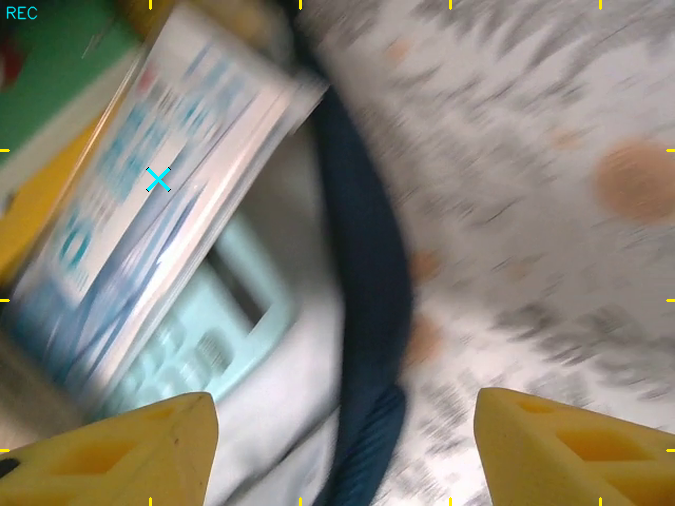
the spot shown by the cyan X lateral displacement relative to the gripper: left 8 cm
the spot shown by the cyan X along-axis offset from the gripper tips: 10 cm
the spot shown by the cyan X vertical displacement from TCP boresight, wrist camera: up 3 cm
